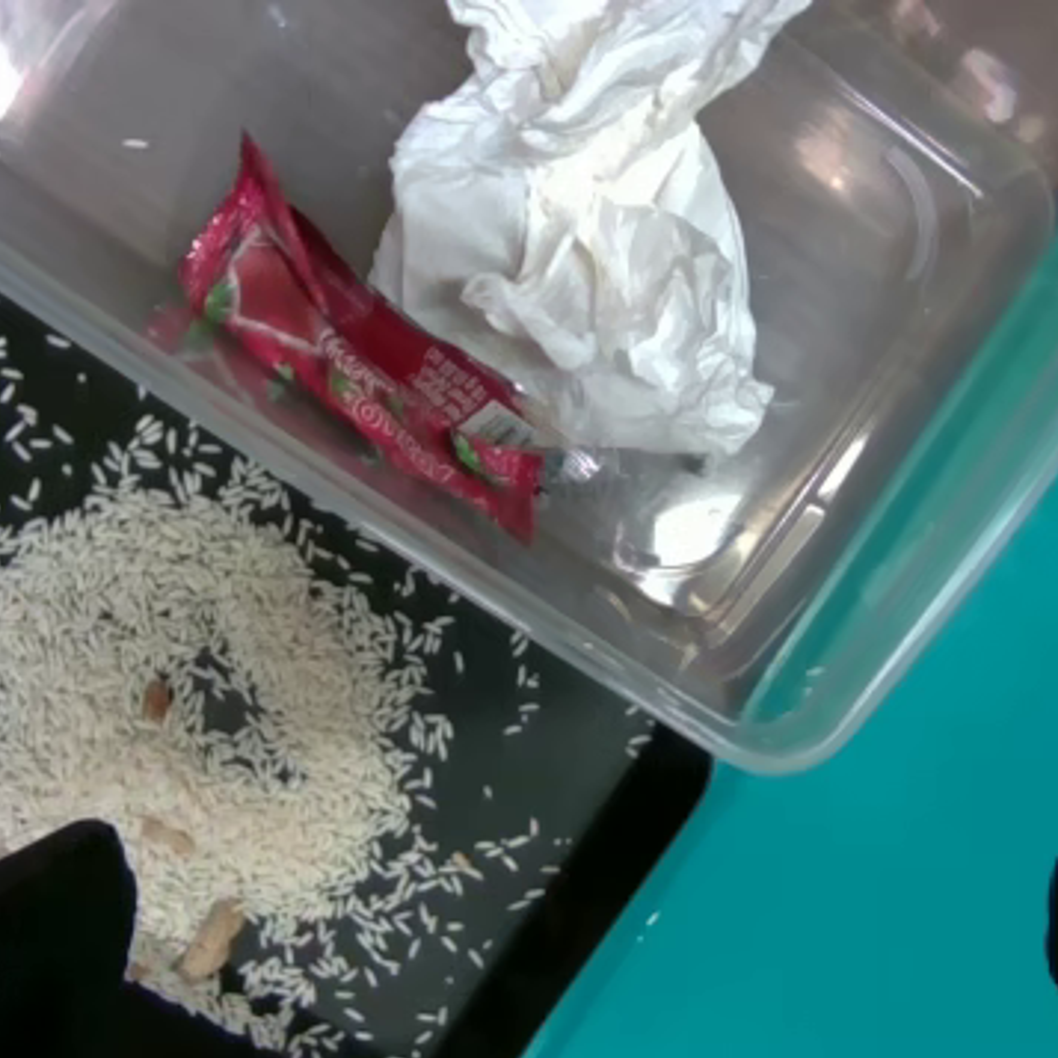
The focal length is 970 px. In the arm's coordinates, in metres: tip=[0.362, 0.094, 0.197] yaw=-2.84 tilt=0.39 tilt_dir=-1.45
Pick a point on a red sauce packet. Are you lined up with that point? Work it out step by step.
Red sauce packet: pixel (357, 339)
Going straight down, the gripper lands at: (553, 668)
Offset right in the picture ≈ -0.048 m
Offset up in the picture ≈ 0.071 m
Picture right, in the arm's axes = (cos(yaw), sin(yaw)) = (cos(-2.84), sin(-2.84)) = (-0.955, -0.297)
Picture up, in the arm's axes = (-sin(yaw), cos(yaw)) = (0.297, -0.955)
Move = offset right · picture right + offset up · picture up = -0.048 · (-0.955, -0.297) + 0.071 · (0.297, -0.955) = (0.067, -0.054) m
Goal = tip + move = (0.362, 0.094) + (0.067, -0.054) = (0.429, 0.040) m
Length of the move = √(0.067² + (-0.054)²) = 0.086 m
Lined up (within 0.02 m)? 0.086 ≥ 0.02, so no
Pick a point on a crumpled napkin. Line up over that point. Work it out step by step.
Crumpled napkin: pixel (579, 220)
Going straight down, the gripper lands at: (553, 668)
Offset right in the picture ≈ 0.007 m
Offset up in the picture ≈ 0.104 m
Picture right, in the arm's axes = (cos(yaw), sin(yaw)) = (cos(-2.84), sin(-2.84)) = (-0.955, -0.297)
Picture up, in the arm's axes = (-sin(yaw), cos(yaw)) = (0.297, -0.955)
Move = offset right · picture right + offset up · picture up = 0.007 · (-0.955, -0.297) + 0.104 · (0.297, -0.955) = (0.024, -0.101) m
Goal = tip + move = (0.362, 0.094) + (0.024, -0.101) = (0.386, -0.007) m
Length of the move = √(0.024² + (-0.101)²) = 0.104 m
Lined up already (within 0.02 m)? 0.104 ≥ 0.02, so no
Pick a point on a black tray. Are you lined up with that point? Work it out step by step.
Black tray: pixel (623, 860)
Going straight down, the gripper lands at: (553, 668)
Offset right in the picture ≈ 0.025 m
Offset up in the picture ≈ -0.080 m
Picture right, in the arm's axes = (cos(yaw), sin(yaw)) = (cos(-2.84), sin(-2.84)) = (-0.955, -0.297)
Picture up, in the arm's axes = (-sin(yaw), cos(yaw)) = (0.297, -0.955)
Move = offset right · picture right + offset up · picture up = 0.025 · (-0.955, -0.297) + (-0.080) · (0.297, -0.955) = (-0.048, 0.069) m
Goal = tip + move = (0.362, 0.094) + (-0.048, 0.069) = (0.314, 0.163) m
Length of the move = √((-0.048)² + 0.069²) = 0.084 m
Lined up (within 0.02 m)? 0.084 ≥ 0.02, so no
